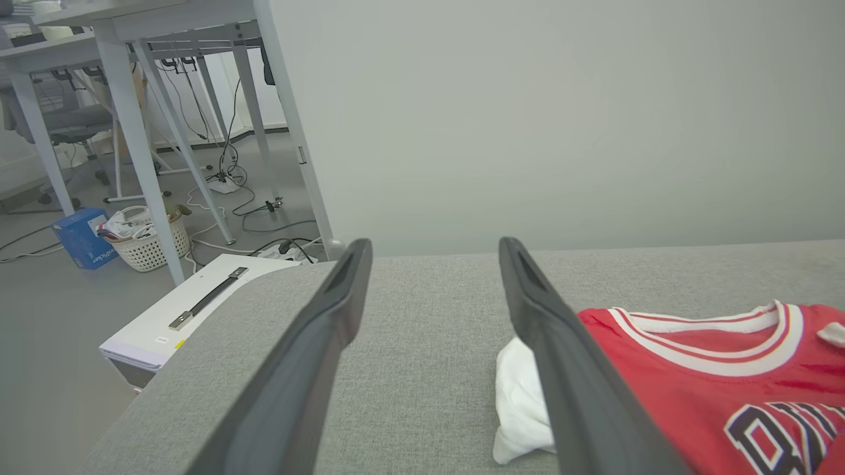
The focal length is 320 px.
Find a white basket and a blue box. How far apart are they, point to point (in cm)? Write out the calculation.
White basket: pixel (148, 245), depth ≈ 108.8 cm
Blue box: pixel (81, 238), depth ≈ 112.5 cm
Difference across the image ≈ 30.3 cm
Depth difference = 112.5 − 108.8 = 3.7 cm
Straight-line distance = √(difference across the image² + depth difference²) = √(30.3² + 3.7²) = 30.5 cm
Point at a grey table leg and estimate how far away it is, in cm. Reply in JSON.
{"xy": [133, 132], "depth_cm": 77.5}
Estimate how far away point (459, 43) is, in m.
0.480
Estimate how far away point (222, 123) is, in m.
2.145
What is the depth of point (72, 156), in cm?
184.0
